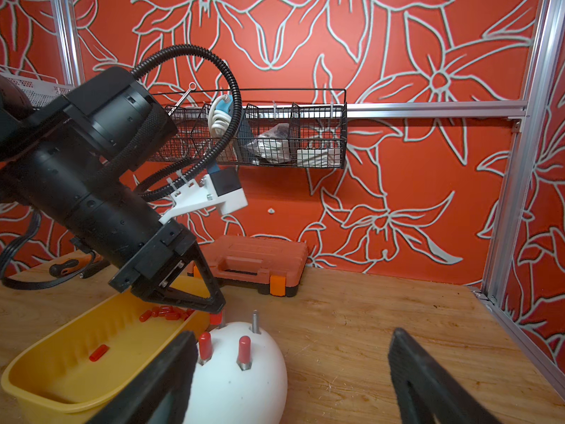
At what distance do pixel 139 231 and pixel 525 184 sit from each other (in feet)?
2.485

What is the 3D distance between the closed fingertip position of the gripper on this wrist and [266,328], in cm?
38.7

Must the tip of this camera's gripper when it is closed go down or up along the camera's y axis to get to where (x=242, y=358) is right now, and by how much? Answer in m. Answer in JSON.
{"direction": "down", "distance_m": 0.087}

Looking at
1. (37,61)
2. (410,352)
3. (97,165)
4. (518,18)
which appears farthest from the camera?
(37,61)

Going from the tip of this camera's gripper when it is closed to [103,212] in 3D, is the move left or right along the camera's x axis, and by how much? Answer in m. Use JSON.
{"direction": "left", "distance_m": 0.175}

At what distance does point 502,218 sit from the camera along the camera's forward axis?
0.566 meters

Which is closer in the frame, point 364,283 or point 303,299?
point 303,299

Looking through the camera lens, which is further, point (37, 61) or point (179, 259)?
point (37, 61)

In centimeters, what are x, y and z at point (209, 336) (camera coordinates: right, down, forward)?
(-7.4, 11.9, 24.8)

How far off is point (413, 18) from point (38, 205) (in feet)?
2.480

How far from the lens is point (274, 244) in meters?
0.685

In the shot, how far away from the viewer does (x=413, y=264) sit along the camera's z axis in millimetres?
680

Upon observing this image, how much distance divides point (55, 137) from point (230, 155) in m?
0.370

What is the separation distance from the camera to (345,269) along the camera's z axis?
0.731 m

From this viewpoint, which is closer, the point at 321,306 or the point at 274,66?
the point at 321,306

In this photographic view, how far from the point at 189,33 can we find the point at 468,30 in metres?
0.703

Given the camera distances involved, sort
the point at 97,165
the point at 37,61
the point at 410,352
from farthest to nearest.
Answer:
the point at 37,61 > the point at 97,165 > the point at 410,352

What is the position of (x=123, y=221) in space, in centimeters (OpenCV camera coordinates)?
(-15.5, 0.9, 24.0)

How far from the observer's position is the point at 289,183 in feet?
2.372

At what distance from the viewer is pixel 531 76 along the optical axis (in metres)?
0.500

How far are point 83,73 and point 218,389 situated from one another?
0.969 m

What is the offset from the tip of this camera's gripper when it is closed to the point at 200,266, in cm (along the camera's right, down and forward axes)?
(-10.1, 1.1, 19.1)

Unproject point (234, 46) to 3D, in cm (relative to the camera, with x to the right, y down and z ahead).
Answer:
(-12.7, -41.3, 63.2)

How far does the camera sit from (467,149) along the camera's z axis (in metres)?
0.591

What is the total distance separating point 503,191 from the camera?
1.896 feet

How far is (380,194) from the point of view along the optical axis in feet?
2.191

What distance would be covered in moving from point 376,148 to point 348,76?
0.623 ft
